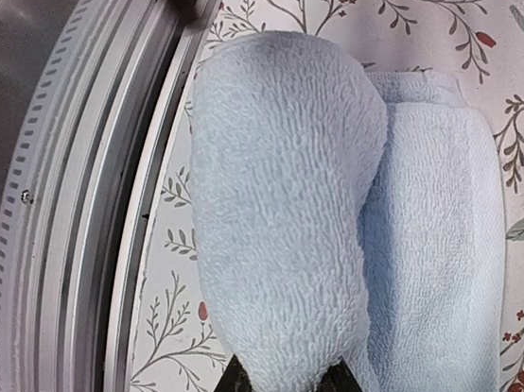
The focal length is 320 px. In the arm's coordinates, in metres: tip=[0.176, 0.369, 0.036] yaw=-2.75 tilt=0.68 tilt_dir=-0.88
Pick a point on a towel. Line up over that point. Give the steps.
Towel: pixel (345, 183)
Going straight down, the gripper lands at: (305, 340)
Offset right in the image ≈ 0.020 m
Offset up in the image ≈ 0.052 m
Image right, in the arm's axes = (cos(yaw), sin(yaw)) = (cos(-2.75), sin(-2.75)) = (-0.924, -0.382)
Image up, in the arm's axes = (-sin(yaw), cos(yaw)) = (0.382, -0.924)
Move = offset right × image right + offset up × image up = 0.020 × (-0.924, -0.382) + 0.052 × (0.382, -0.924) = (0.001, -0.056) m
New position = tip + move = (0.176, 0.369) + (0.001, -0.056) = (0.177, 0.313) m
Distance to move = √(0.001² + (-0.056)²) = 0.056 m
Lined up before the move (within 0.02 m)? 0.056 ≥ 0.02, so no
